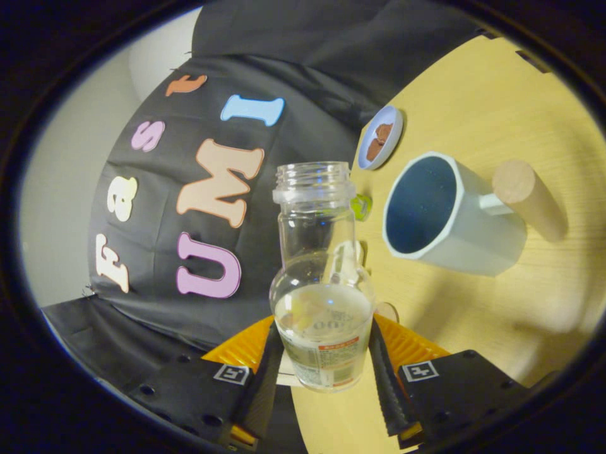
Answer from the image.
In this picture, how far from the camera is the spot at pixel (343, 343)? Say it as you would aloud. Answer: ninety-two millimetres
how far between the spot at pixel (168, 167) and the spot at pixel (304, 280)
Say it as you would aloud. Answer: nine hundred eighty-one millimetres
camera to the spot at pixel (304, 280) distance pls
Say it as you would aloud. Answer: ninety-eight millimetres
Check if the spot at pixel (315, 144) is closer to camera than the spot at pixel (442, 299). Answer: no
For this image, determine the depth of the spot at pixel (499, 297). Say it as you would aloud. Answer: one hundred eight millimetres
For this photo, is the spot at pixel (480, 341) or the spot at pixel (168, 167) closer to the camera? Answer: the spot at pixel (480, 341)
